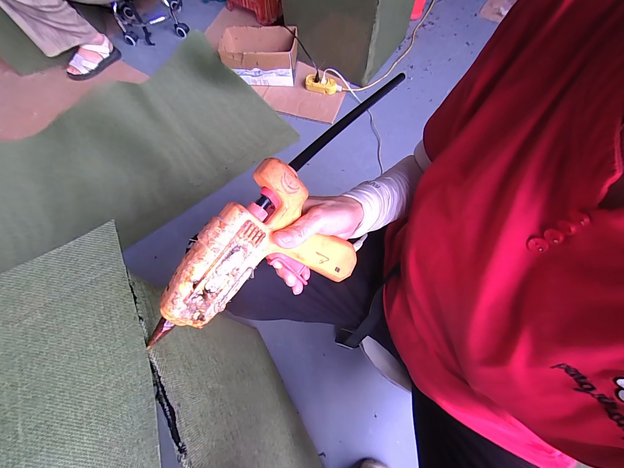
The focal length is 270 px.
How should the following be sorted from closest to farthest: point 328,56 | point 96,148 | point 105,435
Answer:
point 105,435
point 96,148
point 328,56

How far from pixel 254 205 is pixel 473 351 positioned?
0.794 feet

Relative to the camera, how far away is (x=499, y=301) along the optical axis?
0.229 m

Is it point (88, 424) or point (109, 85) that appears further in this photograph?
point (109, 85)

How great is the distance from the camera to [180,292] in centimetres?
20.7

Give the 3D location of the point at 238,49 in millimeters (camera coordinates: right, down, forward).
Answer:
(-314, -793, 1162)

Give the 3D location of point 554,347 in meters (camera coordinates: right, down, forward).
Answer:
(0.175, 0.081, 0.194)

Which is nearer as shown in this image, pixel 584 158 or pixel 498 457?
pixel 584 158

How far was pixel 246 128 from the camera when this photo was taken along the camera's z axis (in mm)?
1039

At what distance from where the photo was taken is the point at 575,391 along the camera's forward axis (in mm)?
195

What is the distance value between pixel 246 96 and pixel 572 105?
1.110 m

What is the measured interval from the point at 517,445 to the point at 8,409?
0.517m

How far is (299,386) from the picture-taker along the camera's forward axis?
700mm

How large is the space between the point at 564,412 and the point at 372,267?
0.311 metres

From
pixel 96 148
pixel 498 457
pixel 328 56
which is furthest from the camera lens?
pixel 328 56

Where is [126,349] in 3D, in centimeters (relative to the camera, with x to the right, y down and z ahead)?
(-14.7, 9.2, 21.4)

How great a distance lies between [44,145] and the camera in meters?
1.017

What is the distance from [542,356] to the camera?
0.203 meters

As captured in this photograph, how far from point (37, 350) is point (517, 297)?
39.4 centimetres

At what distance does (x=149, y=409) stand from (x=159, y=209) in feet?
2.814

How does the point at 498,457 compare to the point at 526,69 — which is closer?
the point at 526,69

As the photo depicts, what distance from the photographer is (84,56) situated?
3.723 ft

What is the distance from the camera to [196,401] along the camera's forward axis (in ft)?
0.794
